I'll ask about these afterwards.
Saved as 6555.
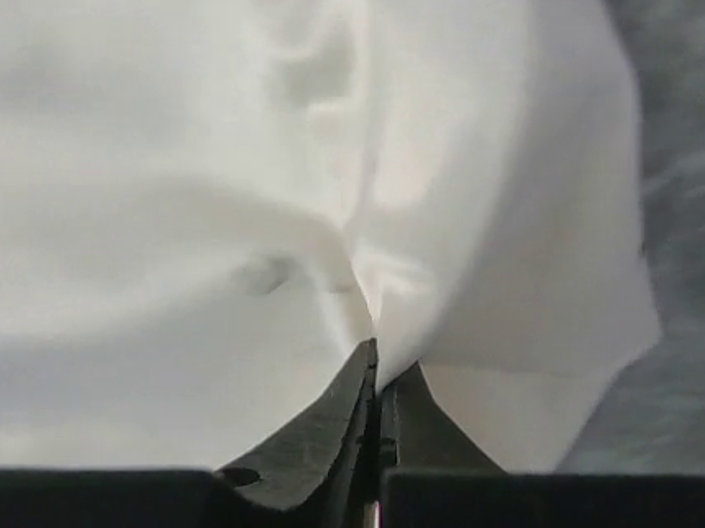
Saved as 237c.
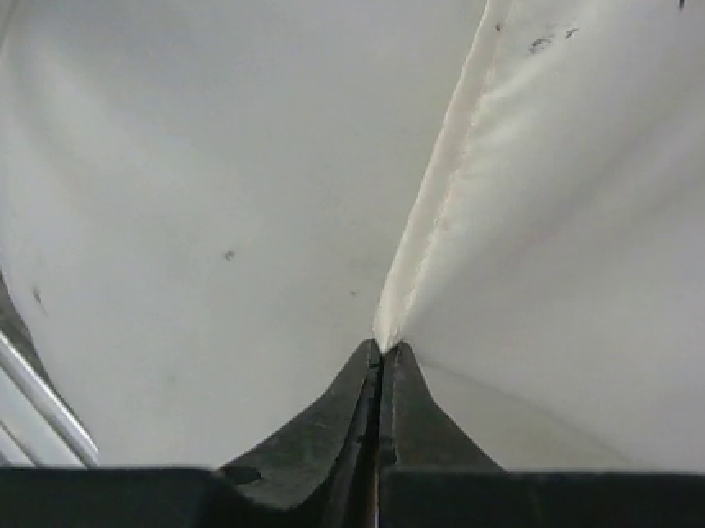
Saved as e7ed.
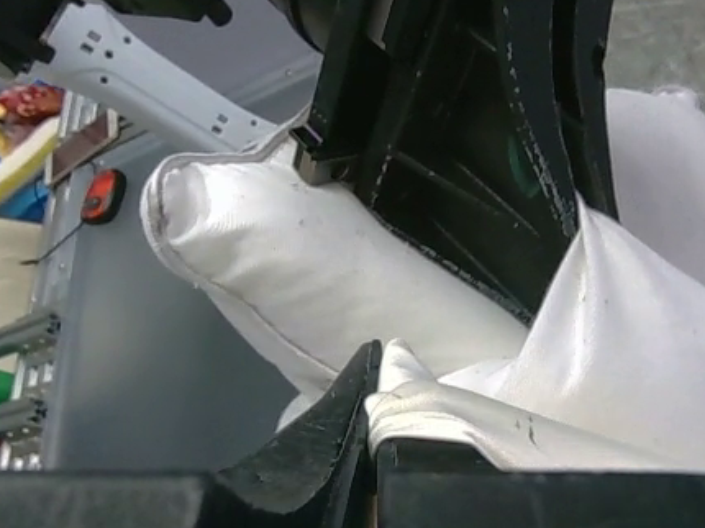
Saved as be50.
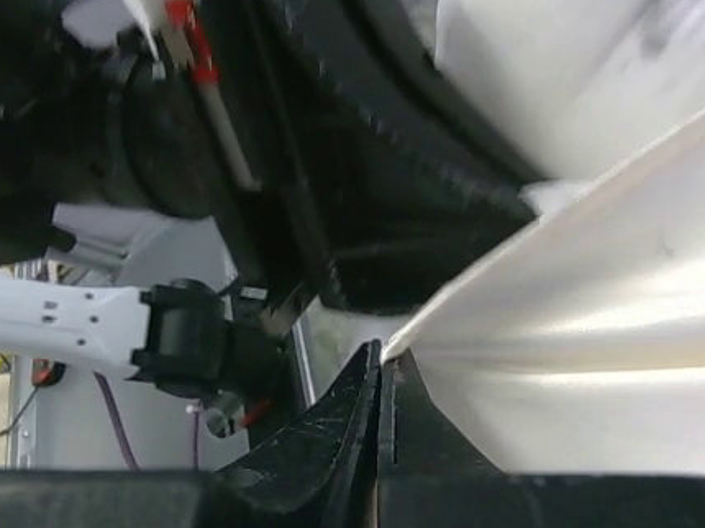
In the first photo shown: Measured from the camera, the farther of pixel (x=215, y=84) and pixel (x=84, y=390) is pixel (x=84, y=390).
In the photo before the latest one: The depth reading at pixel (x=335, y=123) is 181 mm.
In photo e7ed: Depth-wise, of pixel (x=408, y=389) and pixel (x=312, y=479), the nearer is pixel (x=312, y=479).
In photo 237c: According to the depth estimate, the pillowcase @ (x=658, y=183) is 161 mm from the camera.
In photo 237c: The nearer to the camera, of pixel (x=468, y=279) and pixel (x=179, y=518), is pixel (x=179, y=518).
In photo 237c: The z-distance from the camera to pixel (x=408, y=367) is 124 mm.
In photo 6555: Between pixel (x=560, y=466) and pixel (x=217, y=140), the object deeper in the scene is pixel (x=560, y=466).
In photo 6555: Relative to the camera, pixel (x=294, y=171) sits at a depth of 160 mm.
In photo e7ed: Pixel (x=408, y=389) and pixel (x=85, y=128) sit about 1050 mm from each other.
